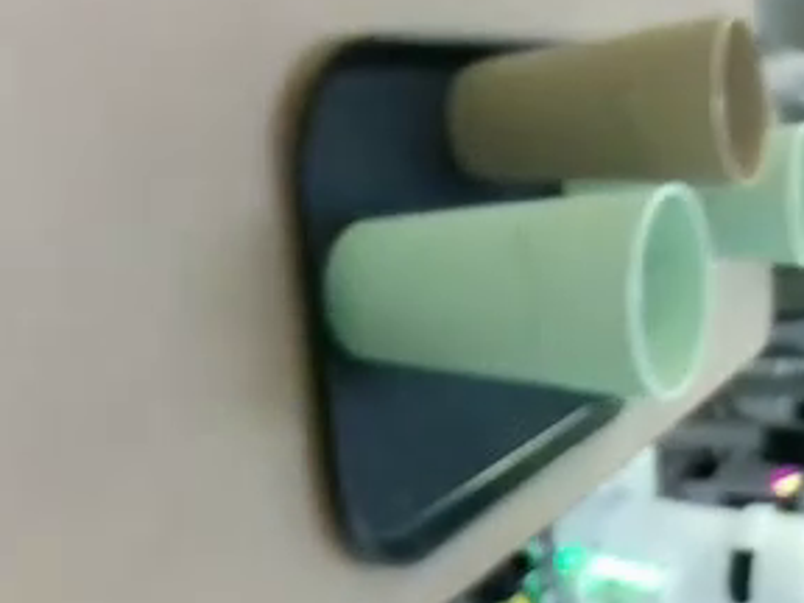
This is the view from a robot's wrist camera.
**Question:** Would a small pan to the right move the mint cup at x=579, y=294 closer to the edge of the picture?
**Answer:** No.

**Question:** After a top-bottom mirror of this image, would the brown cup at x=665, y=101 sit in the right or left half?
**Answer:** Right.

